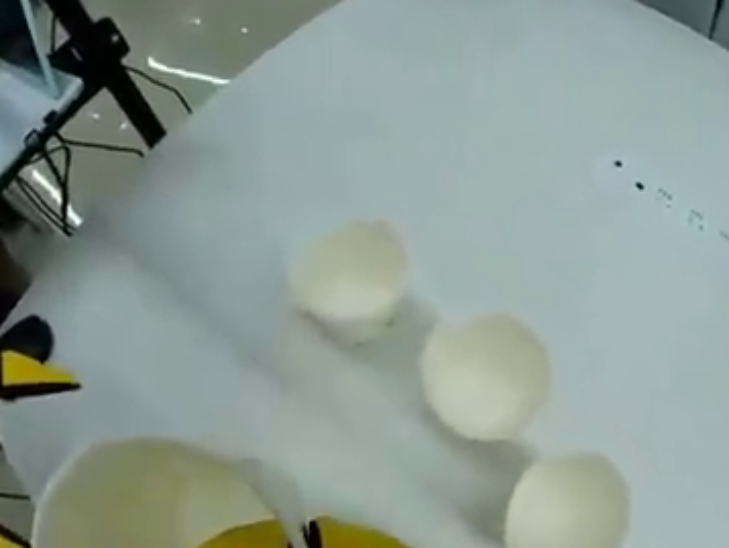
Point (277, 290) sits 34.1 cm from the camera.
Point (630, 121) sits 41.3 cm from the camera.
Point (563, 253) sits 33.3 cm from the camera.
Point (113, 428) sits 29.0 cm from the camera.
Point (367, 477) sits 26.0 cm from the camera.
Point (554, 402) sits 27.3 cm from the camera.
